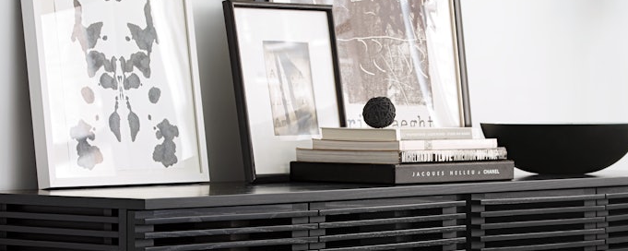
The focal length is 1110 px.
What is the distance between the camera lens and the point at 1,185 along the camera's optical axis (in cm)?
206

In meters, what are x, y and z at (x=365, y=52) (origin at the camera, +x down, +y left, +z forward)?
(-0.16, -0.12, 2.50)

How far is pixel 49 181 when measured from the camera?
6.55 ft

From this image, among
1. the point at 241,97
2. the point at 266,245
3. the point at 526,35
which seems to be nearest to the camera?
the point at 266,245

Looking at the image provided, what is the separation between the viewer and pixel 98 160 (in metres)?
2.07

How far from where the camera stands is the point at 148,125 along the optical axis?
7.04 feet

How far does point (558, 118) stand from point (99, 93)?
1426 mm

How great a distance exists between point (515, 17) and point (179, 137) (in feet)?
3.76

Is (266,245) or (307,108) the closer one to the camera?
(266,245)

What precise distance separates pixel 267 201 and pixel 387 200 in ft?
0.89

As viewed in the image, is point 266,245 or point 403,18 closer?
point 266,245

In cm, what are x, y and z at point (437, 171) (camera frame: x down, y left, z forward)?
(9, -24, 213)

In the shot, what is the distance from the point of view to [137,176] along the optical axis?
2116 millimetres

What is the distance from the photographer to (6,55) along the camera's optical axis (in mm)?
2066

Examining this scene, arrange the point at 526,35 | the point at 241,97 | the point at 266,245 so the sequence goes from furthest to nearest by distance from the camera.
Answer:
the point at 526,35 > the point at 241,97 > the point at 266,245

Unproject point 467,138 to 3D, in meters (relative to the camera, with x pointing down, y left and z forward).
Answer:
(0.03, -0.31, 2.23)

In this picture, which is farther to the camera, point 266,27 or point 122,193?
point 266,27

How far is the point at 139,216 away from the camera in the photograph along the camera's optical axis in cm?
172

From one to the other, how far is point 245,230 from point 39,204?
0.34 m

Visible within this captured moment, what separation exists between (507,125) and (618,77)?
2.97ft

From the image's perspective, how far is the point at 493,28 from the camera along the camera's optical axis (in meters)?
2.89

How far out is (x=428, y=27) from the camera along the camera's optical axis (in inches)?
103

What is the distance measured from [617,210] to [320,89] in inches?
27.0
